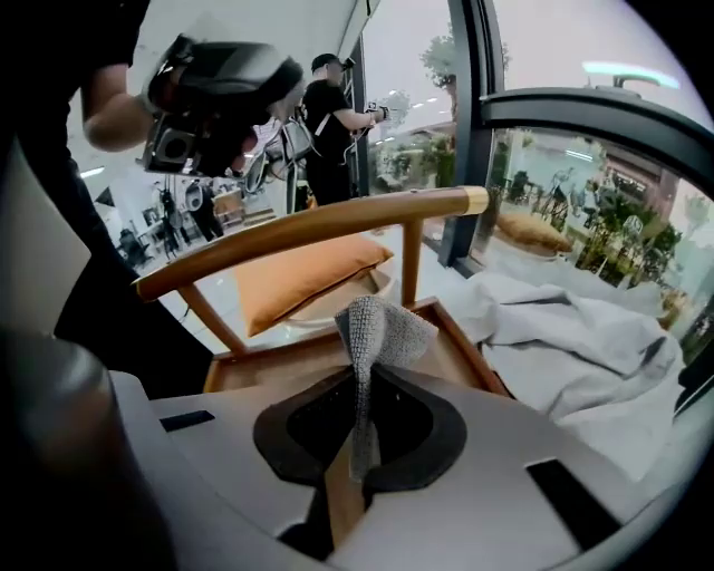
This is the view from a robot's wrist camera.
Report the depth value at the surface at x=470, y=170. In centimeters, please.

about 49.0 centimeters

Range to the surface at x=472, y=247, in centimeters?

about 71.5 centimeters

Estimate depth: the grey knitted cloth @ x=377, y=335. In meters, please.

about 0.107 meters

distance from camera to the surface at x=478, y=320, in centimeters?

about 37.0 centimeters

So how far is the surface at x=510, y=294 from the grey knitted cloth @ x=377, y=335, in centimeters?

about 54.1 centimeters

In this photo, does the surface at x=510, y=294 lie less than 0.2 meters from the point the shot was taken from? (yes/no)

no

